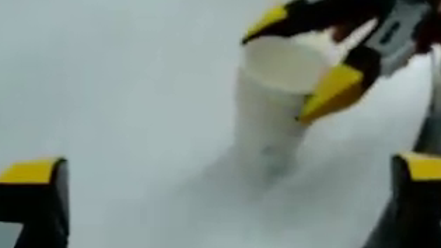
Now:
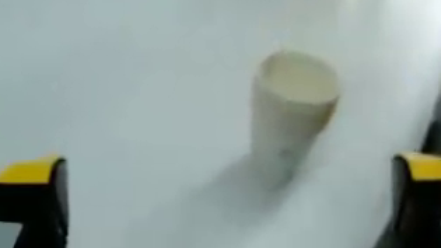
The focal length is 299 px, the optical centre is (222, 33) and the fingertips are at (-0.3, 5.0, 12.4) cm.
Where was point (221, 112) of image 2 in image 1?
[209, 103]
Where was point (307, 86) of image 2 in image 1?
[295, 76]
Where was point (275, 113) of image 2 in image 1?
[260, 107]
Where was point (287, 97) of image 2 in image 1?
[273, 89]
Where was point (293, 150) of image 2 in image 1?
[279, 145]
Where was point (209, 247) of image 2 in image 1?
[197, 242]
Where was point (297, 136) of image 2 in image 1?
[284, 130]
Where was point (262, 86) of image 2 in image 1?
[247, 78]
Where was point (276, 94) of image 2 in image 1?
[262, 86]
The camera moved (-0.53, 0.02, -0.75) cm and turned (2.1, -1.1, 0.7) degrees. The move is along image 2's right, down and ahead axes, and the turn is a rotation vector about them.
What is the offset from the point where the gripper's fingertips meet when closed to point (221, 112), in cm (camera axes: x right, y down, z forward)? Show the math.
In image 1: (209, 103)
Lens distortion: small
With the camera's turn undone = (209, 103) rotated by (-2.1, 1.1, -0.7) degrees = (216, 115)
Shift in x = 216 - 221 = -5 px, too small to triangulate
Depth by eye ≈ 35.5 cm
Right of the camera ≈ -0.1 cm
Down from the camera ≈ 9.6 cm
From the fingertips = (right, down, depth) - fingertips = (-0.1, 9.6, 35.5) - (-0.3, 5.0, 12.4) = (0.2, 4.6, 23.1) cm
Would closing now pinch that exact spot? no
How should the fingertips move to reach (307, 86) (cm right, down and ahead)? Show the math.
In image 1: (295, 76)
Lens distortion: small
With the camera's turn undone = (295, 76) rotated by (-2.1, 1.1, -0.7) degrees = (302, 87)
Shift in x = 302 - 307 = -5 px, too small to triangulate
Depth by eye ≈ 23.9 cm
Right of the camera ≈ 7.0 cm
Down from the camera ≈ 4.3 cm
From the fingertips = (right, down, depth) - fingertips = (7.0, 4.3, 23.9) - (-0.3, 5.0, 12.4) = (7.3, -0.7, 11.5) cm
Would closing now pinch that exact spot? no
